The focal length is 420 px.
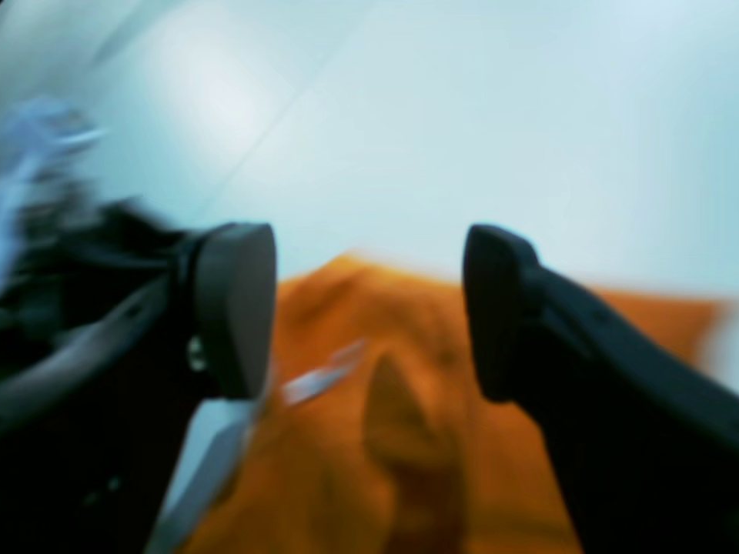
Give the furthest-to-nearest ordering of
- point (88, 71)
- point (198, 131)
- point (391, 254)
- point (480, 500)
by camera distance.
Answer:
point (88, 71) → point (198, 131) → point (391, 254) → point (480, 500)

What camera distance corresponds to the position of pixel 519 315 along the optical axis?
77mm

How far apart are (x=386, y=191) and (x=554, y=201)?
0.349 feet

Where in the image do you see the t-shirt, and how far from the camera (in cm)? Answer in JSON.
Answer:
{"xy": [410, 446], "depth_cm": 20.7}

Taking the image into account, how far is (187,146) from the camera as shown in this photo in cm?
40.2

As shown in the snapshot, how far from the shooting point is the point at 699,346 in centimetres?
18.5

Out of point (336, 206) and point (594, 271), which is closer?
point (594, 271)

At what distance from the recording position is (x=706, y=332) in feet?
0.613

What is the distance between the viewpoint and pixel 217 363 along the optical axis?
8.7 centimetres

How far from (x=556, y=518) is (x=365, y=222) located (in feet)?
0.631

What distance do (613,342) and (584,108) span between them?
0.237 m

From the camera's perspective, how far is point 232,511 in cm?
23.3

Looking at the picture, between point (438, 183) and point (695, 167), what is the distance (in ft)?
0.444

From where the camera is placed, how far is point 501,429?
0.197 m

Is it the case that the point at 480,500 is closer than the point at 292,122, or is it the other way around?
the point at 480,500

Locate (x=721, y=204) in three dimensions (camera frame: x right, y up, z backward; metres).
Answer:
(0.171, 0.035, -0.205)

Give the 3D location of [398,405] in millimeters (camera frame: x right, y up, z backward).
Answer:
(15, -67, -220)

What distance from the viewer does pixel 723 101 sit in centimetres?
22.3
